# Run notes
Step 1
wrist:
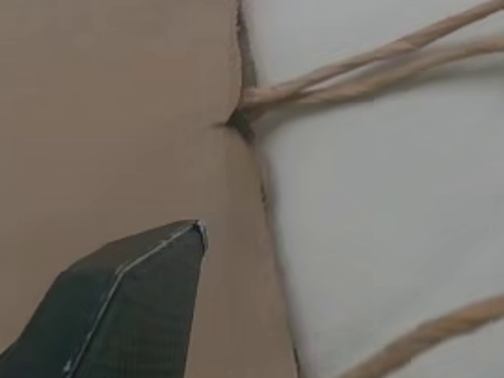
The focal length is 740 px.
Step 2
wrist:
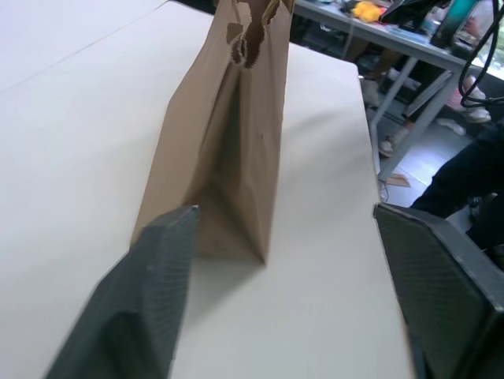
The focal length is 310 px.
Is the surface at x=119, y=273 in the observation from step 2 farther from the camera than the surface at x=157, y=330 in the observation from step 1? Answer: Nope
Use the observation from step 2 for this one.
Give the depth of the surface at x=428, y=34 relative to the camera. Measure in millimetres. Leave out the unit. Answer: 1032
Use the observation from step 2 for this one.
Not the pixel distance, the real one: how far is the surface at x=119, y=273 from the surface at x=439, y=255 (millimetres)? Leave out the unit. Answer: 70
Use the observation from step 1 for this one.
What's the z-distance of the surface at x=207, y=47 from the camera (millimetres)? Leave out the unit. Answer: 178
